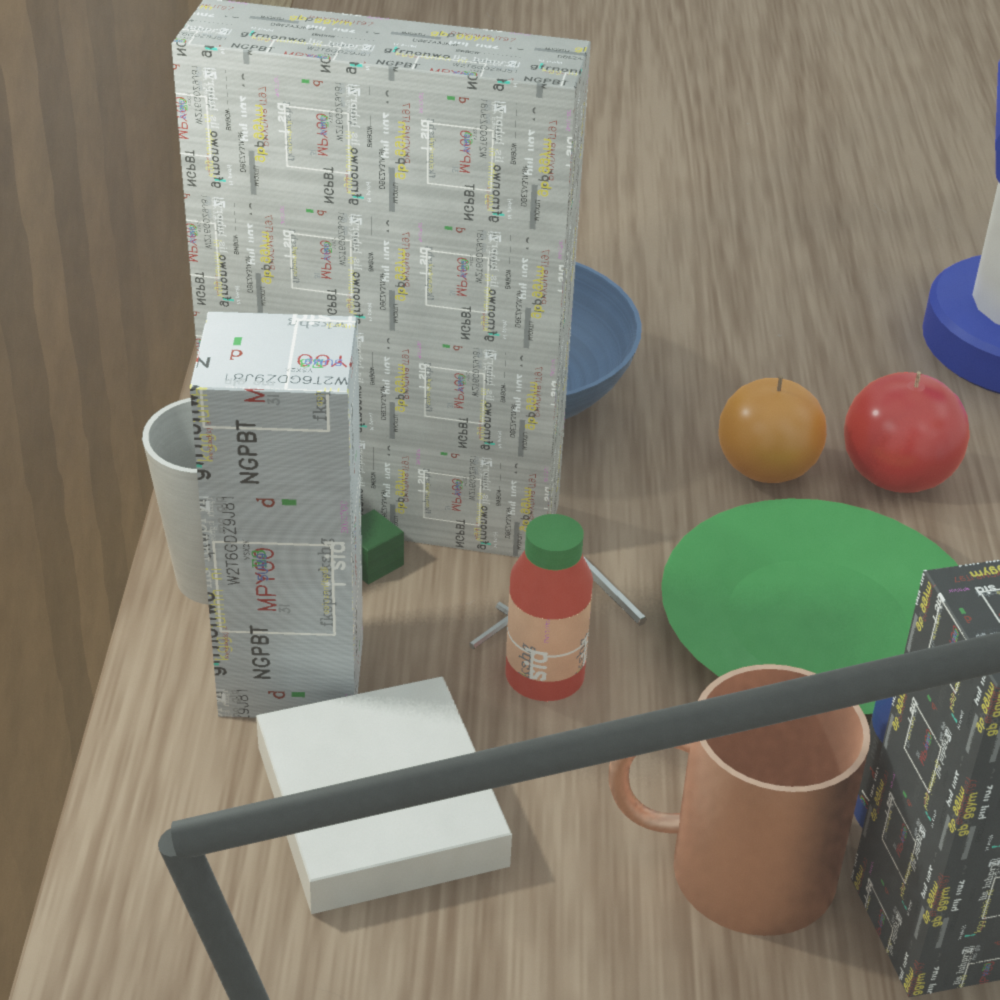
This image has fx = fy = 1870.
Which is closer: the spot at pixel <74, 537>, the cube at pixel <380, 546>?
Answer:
The nearer one is the cube at pixel <380, 546>.
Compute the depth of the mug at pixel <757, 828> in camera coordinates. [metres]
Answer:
0.848 meters or so.
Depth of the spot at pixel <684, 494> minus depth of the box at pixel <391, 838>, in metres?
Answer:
Something like 0.255 meters.
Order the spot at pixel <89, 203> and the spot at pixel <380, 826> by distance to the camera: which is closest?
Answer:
The spot at pixel <380, 826>, I think.
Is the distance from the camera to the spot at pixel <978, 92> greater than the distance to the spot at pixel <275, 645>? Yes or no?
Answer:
yes
